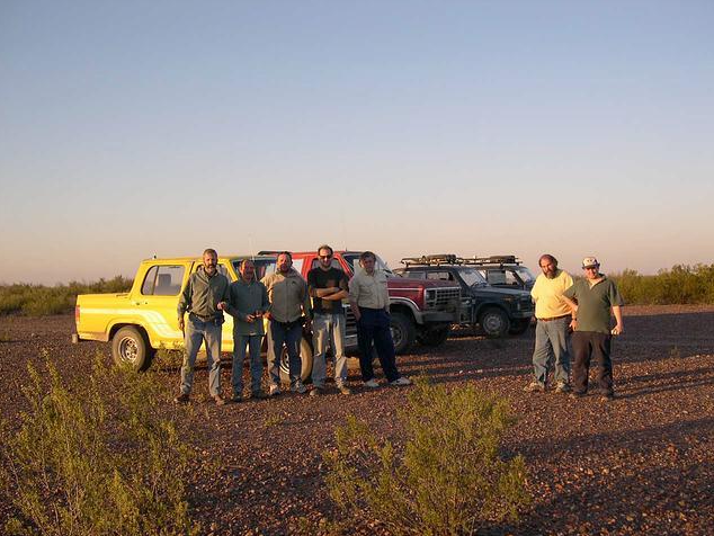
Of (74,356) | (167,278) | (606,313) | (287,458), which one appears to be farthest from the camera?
(74,356)

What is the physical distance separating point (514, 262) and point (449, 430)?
49.8ft

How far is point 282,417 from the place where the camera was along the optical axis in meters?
8.98

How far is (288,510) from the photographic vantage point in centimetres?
560

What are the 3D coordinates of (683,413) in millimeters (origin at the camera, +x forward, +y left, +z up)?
(8880, -3635, -1627)

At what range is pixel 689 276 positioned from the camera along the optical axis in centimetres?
3058

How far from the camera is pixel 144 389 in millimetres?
5310

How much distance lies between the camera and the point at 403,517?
4.74 metres

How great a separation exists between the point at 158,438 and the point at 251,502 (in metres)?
0.89

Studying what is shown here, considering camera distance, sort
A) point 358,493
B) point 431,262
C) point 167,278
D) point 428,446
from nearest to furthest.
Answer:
1. point 428,446
2. point 358,493
3. point 167,278
4. point 431,262

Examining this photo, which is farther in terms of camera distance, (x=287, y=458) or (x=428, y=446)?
(x=287, y=458)

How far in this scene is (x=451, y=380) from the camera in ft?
38.5

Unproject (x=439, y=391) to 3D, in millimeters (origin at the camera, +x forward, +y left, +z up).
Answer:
(5091, -529, -789)

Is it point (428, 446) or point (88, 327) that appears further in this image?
point (88, 327)

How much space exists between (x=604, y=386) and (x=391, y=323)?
5251 mm

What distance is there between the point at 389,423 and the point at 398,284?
6.18m

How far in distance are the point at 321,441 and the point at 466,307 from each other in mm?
9558

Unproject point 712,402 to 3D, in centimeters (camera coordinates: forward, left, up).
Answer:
(953, -425, -161)

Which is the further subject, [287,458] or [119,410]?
[287,458]

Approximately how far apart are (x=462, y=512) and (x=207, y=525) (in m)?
1.75

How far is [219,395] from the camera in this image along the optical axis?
9826 millimetres

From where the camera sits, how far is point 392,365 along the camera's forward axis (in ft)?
35.9

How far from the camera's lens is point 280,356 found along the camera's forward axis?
1060 cm
